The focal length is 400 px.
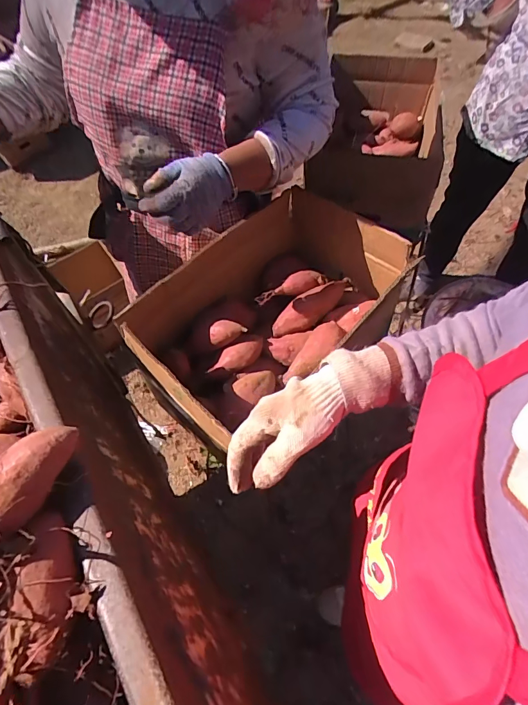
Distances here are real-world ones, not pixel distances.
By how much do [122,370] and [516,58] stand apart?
147.3 centimetres

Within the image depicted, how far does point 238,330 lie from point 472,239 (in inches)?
62.77

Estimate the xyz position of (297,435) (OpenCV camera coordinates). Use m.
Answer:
(0.030, 0.075, 0.363)

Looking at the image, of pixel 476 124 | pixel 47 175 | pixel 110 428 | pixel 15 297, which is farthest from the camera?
pixel 47 175

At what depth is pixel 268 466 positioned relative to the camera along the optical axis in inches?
14.40

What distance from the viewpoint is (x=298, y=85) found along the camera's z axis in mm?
594

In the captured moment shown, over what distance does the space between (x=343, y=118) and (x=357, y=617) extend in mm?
1121

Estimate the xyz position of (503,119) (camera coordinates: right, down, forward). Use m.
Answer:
(0.577, -0.562, 0.969)

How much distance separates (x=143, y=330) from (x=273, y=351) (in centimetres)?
22.9

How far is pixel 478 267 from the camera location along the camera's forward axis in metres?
1.746

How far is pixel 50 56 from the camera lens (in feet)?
2.061

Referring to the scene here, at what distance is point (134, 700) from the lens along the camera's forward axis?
29.5cm

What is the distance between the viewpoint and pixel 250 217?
719mm

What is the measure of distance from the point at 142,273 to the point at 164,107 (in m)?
0.328

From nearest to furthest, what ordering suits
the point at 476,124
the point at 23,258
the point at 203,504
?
the point at 23,258 → the point at 476,124 → the point at 203,504

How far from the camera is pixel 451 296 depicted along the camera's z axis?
972 millimetres

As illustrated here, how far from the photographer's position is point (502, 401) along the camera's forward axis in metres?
0.240

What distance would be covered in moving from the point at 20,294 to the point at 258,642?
38.91 inches

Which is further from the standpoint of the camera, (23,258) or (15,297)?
(23,258)

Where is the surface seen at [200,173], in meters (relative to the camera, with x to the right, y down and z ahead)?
(-0.084, -0.238, 0.535)

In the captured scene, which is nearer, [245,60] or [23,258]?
[245,60]

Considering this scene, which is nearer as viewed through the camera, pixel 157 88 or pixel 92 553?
pixel 92 553

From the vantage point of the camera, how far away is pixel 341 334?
0.700 metres
